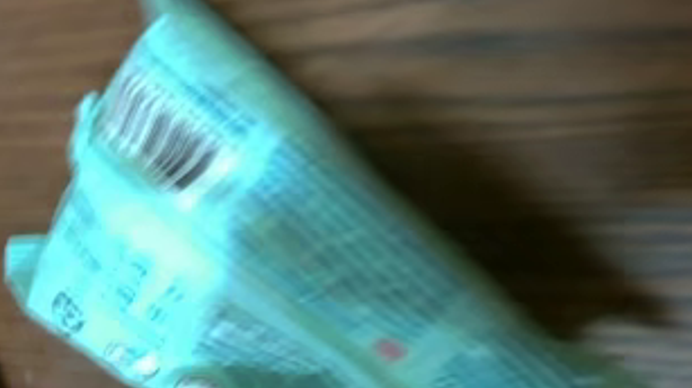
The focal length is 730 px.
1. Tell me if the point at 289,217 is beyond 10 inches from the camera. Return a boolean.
false
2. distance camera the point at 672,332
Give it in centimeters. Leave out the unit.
13.6
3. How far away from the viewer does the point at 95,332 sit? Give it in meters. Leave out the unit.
0.154
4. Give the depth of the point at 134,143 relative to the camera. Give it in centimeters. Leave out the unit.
13.9
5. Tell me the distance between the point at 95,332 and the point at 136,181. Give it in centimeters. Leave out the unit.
3.8
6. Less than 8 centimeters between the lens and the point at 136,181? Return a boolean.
false
